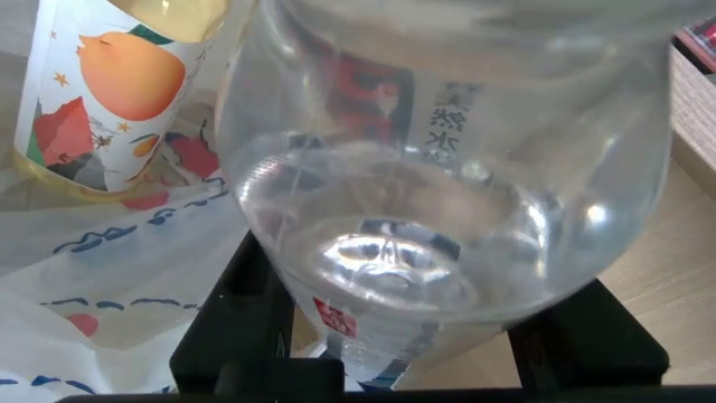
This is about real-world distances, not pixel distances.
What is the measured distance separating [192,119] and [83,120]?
8.6 cm

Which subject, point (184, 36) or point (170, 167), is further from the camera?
point (170, 167)

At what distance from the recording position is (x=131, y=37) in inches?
6.03

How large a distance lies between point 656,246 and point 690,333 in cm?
9.2

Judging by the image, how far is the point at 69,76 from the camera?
0.17m

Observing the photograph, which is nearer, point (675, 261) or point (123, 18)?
point (123, 18)

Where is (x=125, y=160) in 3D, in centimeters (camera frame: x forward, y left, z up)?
(20.0, 12.7, 2.3)

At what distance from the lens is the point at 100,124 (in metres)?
0.18

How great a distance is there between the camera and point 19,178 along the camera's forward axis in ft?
0.59

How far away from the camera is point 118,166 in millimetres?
199

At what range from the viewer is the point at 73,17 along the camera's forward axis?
0.15 metres

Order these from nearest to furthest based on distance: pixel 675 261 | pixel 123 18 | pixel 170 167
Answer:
pixel 123 18
pixel 170 167
pixel 675 261

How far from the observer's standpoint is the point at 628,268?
0.35 m

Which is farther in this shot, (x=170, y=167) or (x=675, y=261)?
(x=675, y=261)

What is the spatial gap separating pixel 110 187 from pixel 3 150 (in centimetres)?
4.9

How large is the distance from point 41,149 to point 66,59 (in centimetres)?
5.8

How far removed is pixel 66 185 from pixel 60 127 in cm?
3.3

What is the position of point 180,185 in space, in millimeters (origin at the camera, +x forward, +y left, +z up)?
(226, 109, 10)

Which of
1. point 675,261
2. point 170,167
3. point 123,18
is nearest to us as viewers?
point 123,18

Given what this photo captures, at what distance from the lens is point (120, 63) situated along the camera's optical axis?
16.0cm

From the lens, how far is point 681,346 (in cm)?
34.8

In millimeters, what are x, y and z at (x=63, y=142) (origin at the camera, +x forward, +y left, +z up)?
(186, 152, 31)

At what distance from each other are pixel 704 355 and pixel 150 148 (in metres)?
0.51
